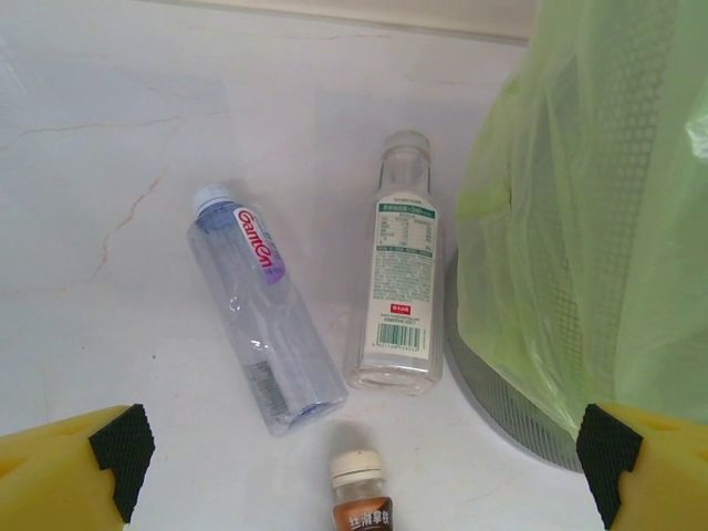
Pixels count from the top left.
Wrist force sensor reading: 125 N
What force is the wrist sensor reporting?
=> The wrist sensor is reporting a force of 125 N.
Range to point (510, 271)? No need to be exact. Say it as you would aloud.
=> Eighteen centimetres.
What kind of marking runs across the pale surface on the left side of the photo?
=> Thin, irregular brownish veins run across it, like those in marble.
Quick one: depth of the amber white-capped bottle near (360, 487)? No need to be exact. Say it as you would aloud.
=> Twenty-five centimetres.
Give me the depth of point (454, 471). No need to be exact. Say it as you would aloud.
=> Twenty-nine centimetres.
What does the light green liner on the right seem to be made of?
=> Thin plastic film
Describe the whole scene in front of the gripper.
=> Three bottles lie on a pale, veined surface between the yellow and black fingertips of a gripper. To the right stands a mesh bin lined with a light green plastic bag.
